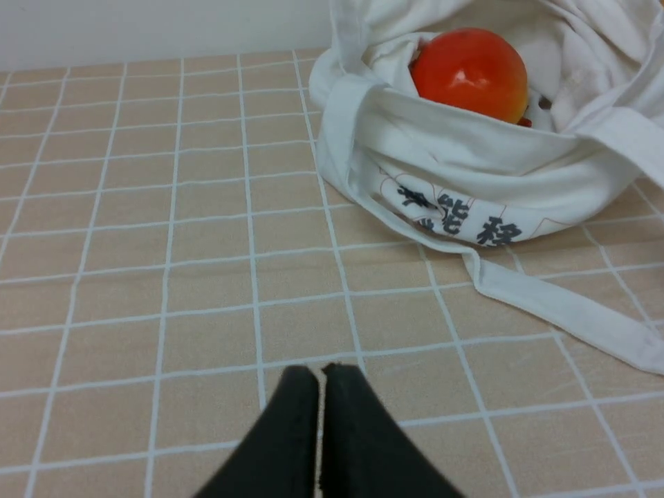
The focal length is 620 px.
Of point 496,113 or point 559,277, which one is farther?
point 496,113

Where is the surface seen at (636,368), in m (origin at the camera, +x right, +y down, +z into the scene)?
(0.139, 0.055, 0.291)

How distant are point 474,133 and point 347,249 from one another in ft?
0.305

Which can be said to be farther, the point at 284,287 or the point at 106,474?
the point at 284,287

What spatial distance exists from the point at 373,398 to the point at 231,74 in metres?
0.458

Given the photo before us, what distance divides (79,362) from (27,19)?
0.341 m

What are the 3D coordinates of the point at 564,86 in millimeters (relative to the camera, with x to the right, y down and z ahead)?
(145, -101, 399)

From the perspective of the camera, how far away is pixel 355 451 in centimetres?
8.4

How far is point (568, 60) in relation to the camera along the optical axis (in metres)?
0.399

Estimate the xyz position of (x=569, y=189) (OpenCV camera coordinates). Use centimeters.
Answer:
(11.9, -3.0, 31.9)

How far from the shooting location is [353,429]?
0.293ft

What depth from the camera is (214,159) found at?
42.2cm

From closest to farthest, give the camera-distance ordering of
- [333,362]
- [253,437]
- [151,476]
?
[253,437], [151,476], [333,362]

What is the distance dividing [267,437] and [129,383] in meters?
0.219

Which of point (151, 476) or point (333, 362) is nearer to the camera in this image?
point (151, 476)

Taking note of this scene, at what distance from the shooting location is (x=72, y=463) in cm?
25.6

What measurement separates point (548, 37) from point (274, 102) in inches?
7.79

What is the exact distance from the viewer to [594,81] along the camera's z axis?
37.1cm

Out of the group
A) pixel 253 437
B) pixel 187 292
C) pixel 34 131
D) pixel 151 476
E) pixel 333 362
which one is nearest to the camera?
pixel 253 437

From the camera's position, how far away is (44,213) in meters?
0.380

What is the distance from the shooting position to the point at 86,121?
0.463 m

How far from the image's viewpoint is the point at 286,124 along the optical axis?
1.493ft

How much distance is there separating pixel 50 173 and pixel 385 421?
382mm
